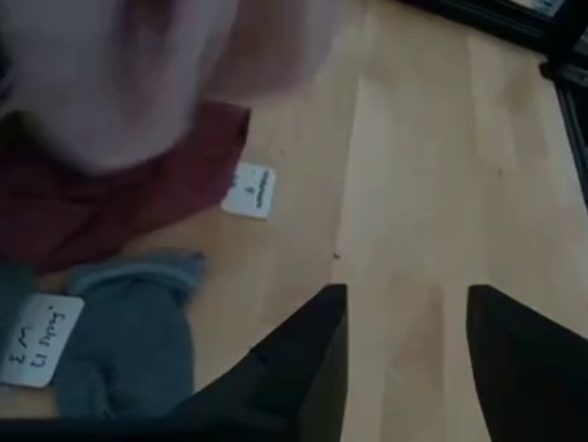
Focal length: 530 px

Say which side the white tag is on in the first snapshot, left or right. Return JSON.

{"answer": "left"}

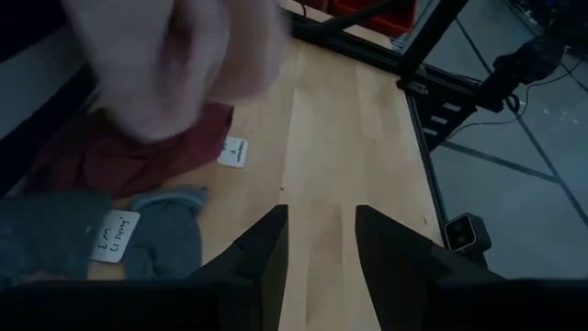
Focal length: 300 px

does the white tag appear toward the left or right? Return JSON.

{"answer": "left"}

